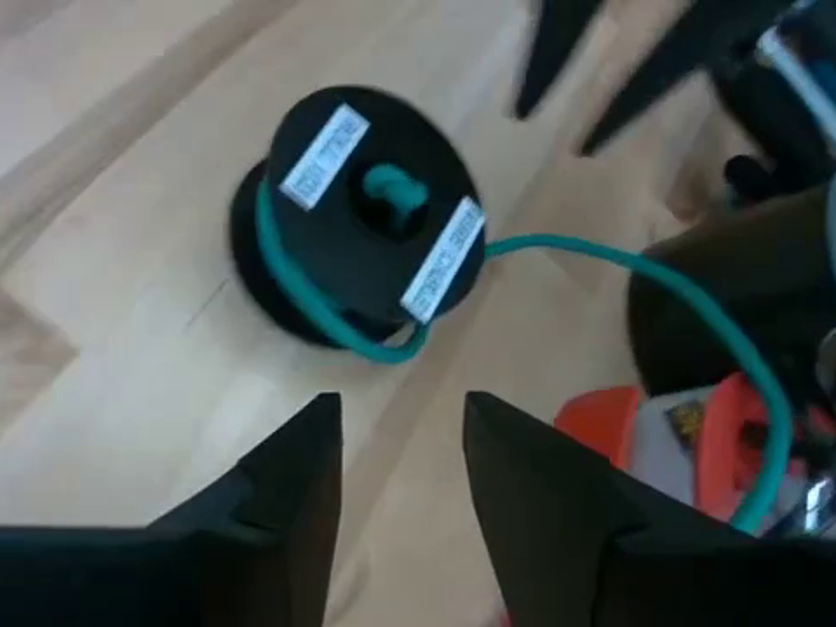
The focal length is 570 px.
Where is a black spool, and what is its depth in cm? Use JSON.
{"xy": [359, 258], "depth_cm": 14.0}
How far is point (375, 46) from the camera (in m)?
0.212
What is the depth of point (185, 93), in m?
0.170
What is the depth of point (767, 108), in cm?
26.4
